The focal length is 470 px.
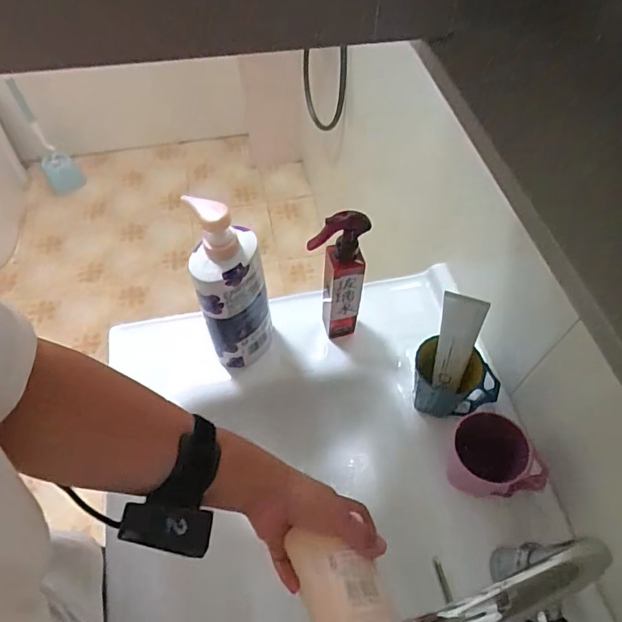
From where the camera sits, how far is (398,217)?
2.061 metres

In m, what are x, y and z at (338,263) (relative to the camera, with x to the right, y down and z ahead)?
(0.032, -0.054, 0.542)

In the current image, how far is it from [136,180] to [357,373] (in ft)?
5.033

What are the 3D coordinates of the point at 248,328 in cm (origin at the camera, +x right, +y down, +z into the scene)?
(-7.6, 2.1, 57.9)

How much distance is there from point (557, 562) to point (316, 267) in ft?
4.548

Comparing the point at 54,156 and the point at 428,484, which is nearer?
the point at 428,484

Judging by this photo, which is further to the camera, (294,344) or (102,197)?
(102,197)

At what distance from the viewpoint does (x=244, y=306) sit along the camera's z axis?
1.761 feet

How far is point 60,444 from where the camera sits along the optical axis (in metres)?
0.373

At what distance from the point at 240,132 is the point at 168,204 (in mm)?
400

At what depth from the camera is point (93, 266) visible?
5.591ft

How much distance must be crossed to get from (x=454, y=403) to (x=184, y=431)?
0.335 metres

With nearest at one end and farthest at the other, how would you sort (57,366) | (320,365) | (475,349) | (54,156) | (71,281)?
(57,366) → (475,349) → (320,365) → (71,281) → (54,156)

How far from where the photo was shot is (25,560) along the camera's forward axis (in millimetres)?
292

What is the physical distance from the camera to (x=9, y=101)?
1.821 meters

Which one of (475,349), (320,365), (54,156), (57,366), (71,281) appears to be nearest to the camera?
(57,366)

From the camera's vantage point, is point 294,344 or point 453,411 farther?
point 294,344

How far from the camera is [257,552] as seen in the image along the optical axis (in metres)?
0.568

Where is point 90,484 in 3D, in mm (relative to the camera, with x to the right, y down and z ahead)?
(-177, 139, 380)

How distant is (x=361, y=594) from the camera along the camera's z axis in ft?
1.339

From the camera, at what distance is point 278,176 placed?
1.885 meters

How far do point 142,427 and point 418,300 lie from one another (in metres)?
0.425

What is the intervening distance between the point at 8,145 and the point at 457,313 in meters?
2.109
